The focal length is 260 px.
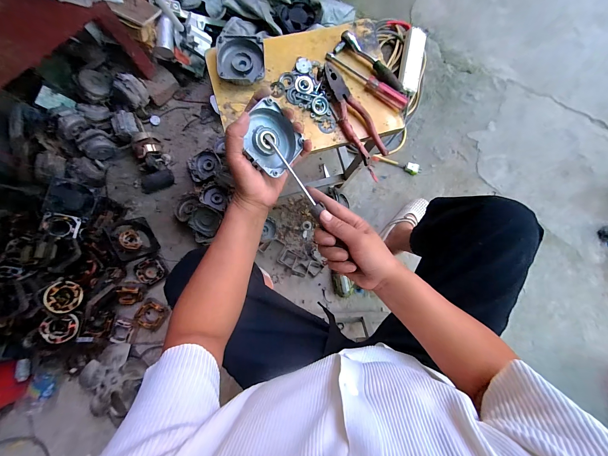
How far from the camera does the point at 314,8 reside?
87.9 centimetres

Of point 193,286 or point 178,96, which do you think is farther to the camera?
point 178,96

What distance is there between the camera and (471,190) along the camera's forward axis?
97.7 centimetres

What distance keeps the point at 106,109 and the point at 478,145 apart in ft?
4.238

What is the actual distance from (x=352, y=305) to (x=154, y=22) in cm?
107.1

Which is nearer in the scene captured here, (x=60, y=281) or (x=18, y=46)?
(x=18, y=46)

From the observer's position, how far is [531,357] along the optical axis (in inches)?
36.05

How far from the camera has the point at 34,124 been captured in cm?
76.8

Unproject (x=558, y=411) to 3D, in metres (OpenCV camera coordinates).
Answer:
(0.210, 0.151, 0.217)

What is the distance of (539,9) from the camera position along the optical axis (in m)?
1.075

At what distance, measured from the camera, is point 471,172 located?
3.219ft

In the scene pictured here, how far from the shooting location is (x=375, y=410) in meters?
0.234

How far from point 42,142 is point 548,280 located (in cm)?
173.6

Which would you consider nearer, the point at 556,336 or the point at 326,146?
the point at 326,146

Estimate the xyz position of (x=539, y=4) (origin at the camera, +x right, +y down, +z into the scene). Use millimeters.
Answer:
(956, -907, 1069)

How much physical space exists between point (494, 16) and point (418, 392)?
1.505m

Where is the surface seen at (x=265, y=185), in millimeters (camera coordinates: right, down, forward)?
(-52, -57, 351)

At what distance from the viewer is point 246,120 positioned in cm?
30.3

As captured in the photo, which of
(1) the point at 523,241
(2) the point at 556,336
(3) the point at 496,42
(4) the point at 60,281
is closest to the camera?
(1) the point at 523,241

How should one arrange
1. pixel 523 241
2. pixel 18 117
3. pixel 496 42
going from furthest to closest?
pixel 496 42, pixel 18 117, pixel 523 241

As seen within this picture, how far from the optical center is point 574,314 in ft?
3.076

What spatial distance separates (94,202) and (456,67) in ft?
4.521

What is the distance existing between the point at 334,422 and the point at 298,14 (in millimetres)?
1096
